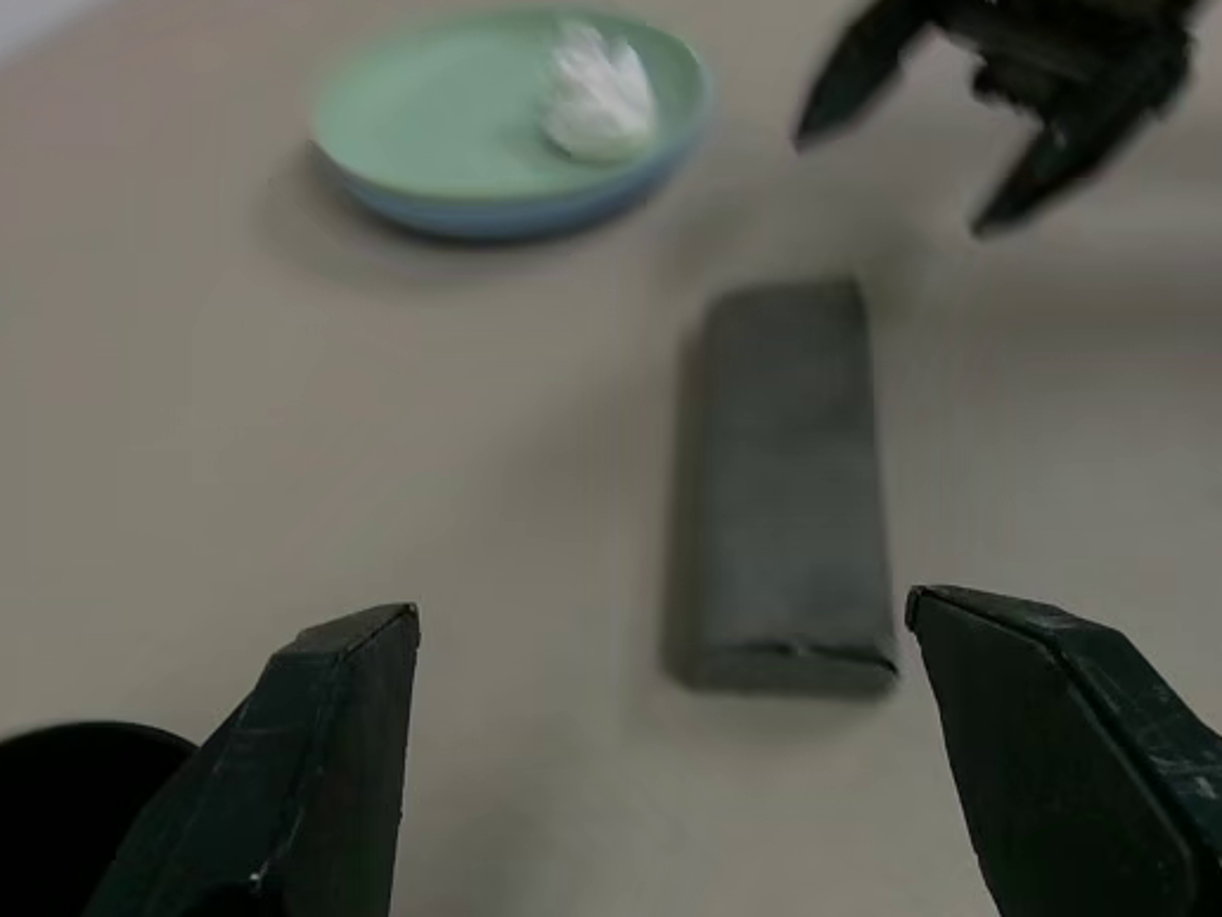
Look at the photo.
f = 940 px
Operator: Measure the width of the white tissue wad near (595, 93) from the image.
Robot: Probably around 5.0 centimetres.
